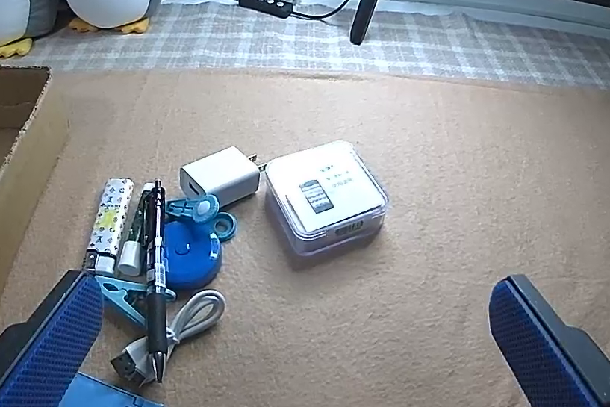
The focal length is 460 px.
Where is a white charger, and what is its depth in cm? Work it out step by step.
Position in the image: (220, 181)
Edge pixels: (184, 194), (256, 165)
Apparent size = √((256 − 184)² + (194 − 165)²) = 78 px
Real size ≈ 5.6 cm
Distance = focal length × real size ÷ apparent size = 460 × 5.6 ÷ 78 = 33.0 cm
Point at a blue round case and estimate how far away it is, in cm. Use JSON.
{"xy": [187, 256], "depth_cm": 28.3}
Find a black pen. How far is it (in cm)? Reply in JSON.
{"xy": [153, 275], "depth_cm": 25.9}
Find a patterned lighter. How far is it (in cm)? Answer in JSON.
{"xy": [108, 222], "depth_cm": 30.4}
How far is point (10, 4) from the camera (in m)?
0.452
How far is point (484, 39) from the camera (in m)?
0.521
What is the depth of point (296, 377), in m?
0.241
